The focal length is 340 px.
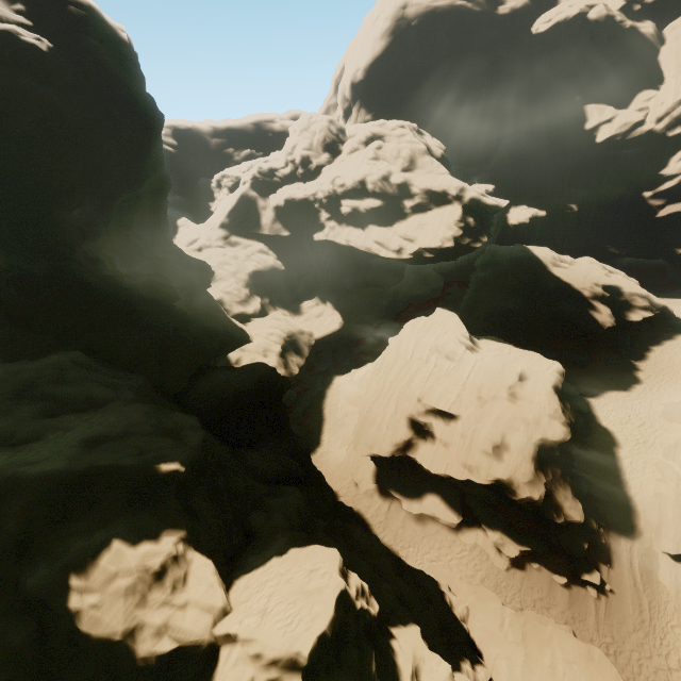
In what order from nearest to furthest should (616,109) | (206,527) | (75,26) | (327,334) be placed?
1. (206,527)
2. (75,26)
3. (327,334)
4. (616,109)

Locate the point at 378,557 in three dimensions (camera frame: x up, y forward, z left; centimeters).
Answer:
(-1058, 1664, -185)

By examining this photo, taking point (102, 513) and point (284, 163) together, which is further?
point (284, 163)

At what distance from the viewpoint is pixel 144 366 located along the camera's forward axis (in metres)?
20.3

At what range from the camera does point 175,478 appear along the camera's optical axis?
1255cm

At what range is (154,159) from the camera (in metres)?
24.7

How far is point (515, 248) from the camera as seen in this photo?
43.8 m

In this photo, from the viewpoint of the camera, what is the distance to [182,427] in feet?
48.0

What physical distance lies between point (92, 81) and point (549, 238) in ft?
217

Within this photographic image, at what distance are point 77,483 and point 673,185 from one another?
79557mm

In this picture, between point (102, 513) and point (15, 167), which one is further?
point (15, 167)

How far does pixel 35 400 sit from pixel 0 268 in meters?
6.67

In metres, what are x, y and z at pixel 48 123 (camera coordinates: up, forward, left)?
(11.61, 18.25, 15.66)

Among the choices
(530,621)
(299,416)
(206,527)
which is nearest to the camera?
(206,527)

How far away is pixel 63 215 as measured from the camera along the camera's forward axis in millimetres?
19188

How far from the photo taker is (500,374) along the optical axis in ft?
85.6

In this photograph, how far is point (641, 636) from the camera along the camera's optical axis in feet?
58.9

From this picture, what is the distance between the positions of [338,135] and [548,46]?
48.6m

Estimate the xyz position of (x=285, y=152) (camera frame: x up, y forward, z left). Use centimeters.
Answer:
(2844, 5156, 830)

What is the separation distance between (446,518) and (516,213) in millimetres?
57410

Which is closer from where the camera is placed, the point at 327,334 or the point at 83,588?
the point at 83,588

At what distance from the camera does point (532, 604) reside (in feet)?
62.4

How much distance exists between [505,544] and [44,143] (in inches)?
1377
